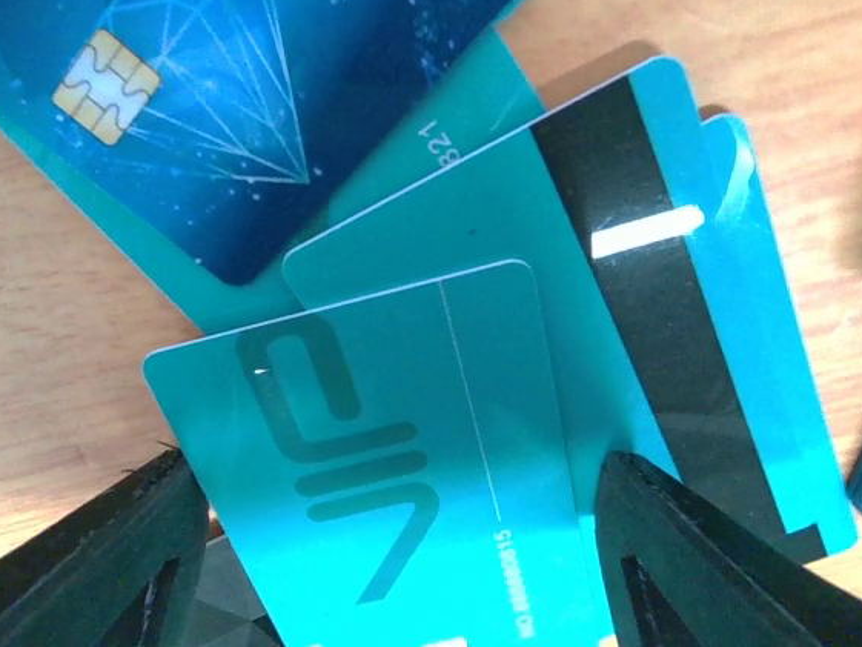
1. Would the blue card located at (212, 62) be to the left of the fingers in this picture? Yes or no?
Yes.
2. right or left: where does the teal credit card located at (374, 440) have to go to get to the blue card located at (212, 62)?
Left.
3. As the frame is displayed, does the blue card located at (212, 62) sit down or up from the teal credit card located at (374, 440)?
Up.
